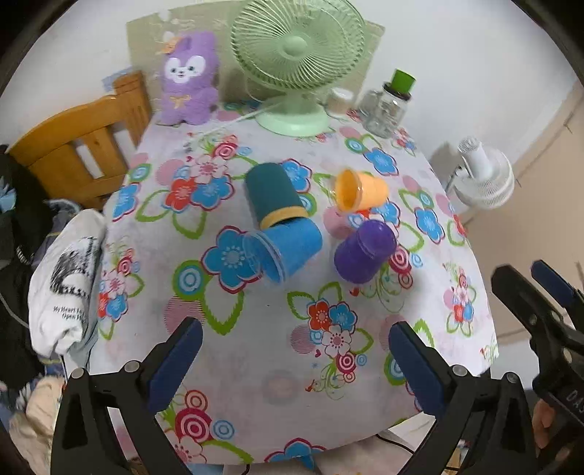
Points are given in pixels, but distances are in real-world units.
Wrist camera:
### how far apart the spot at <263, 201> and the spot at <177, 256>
5.7 inches.

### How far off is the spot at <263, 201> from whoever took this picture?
11.2 inches.

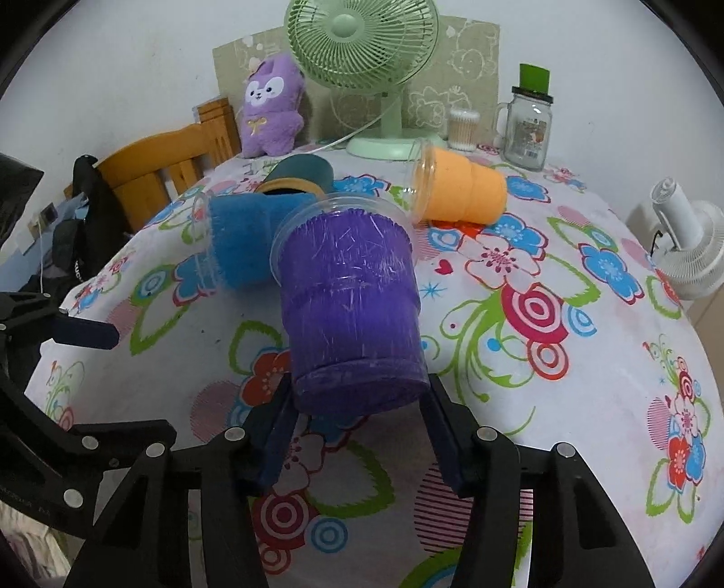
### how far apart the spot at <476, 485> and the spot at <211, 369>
5.8 inches.

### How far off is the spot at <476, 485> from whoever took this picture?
2.4 inches.

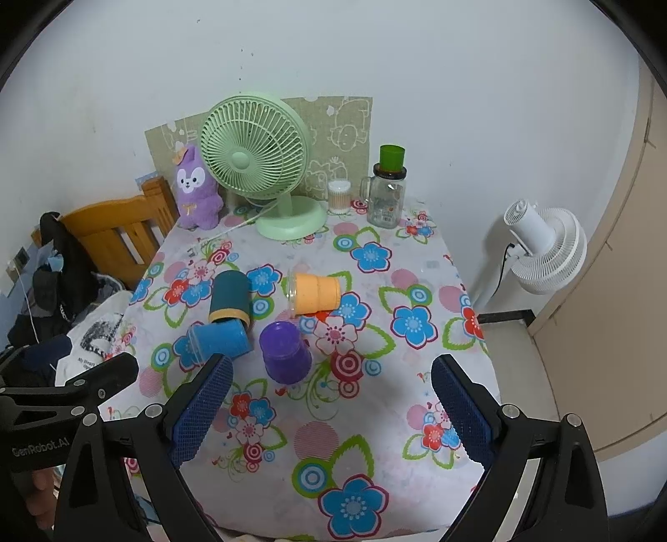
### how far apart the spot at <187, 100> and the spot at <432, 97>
23.4 inches.

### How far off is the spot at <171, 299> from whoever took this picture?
17.9 inches.

